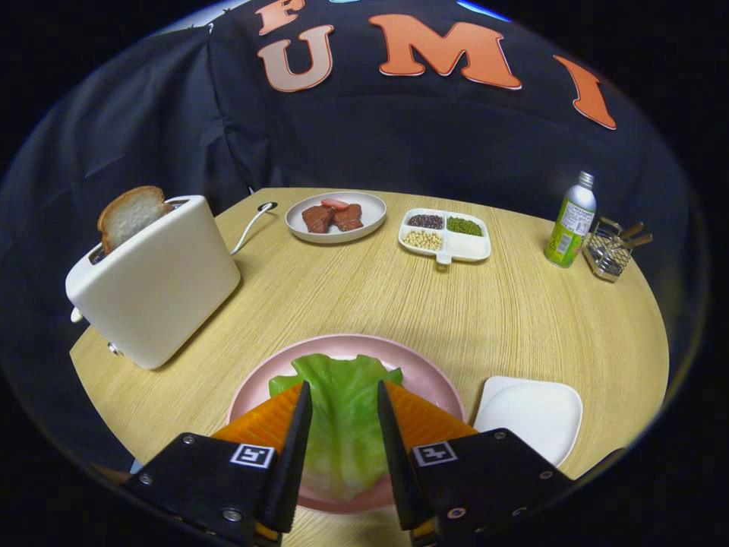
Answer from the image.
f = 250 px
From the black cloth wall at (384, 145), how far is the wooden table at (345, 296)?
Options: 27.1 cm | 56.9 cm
56.9 cm
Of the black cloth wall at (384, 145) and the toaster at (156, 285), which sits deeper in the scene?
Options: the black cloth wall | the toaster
the black cloth wall
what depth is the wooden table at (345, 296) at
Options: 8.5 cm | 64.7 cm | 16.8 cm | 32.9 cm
32.9 cm
